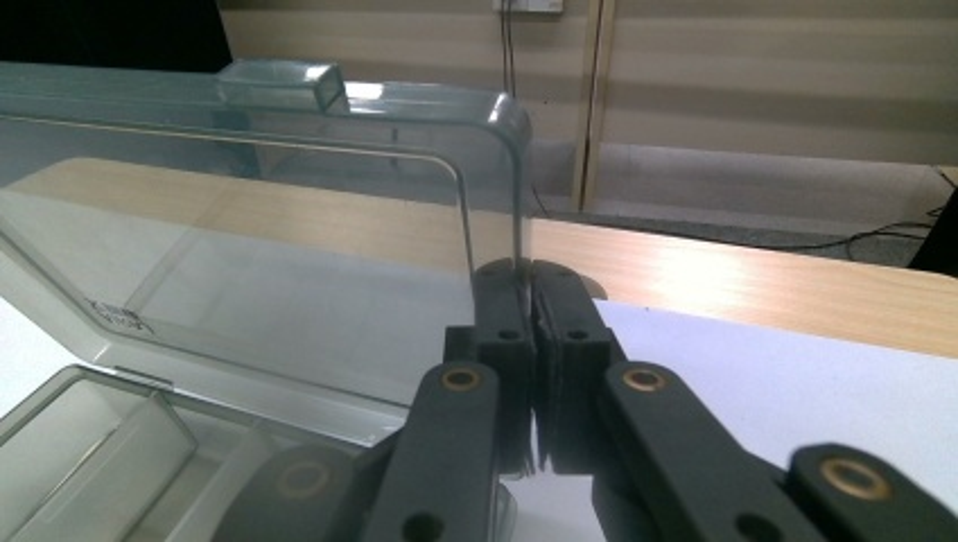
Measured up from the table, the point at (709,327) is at 0.000 m.
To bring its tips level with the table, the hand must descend 0.118 m.
